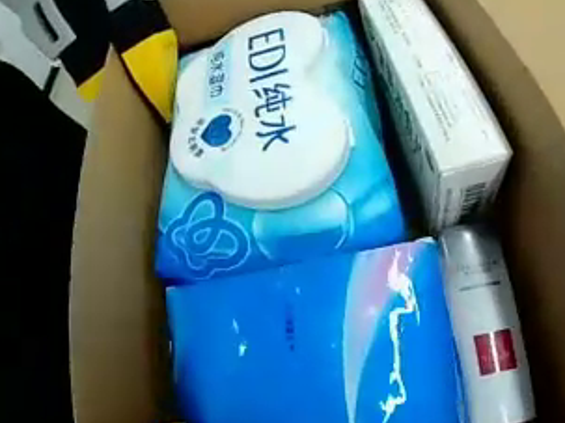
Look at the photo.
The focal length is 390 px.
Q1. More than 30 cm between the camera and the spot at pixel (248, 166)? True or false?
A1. false

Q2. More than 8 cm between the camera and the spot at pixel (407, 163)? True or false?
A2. true

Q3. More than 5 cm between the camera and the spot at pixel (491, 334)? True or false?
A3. true

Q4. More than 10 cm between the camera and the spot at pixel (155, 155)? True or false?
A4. true

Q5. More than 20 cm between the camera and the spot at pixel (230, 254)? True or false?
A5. false

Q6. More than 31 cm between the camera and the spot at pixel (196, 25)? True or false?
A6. false

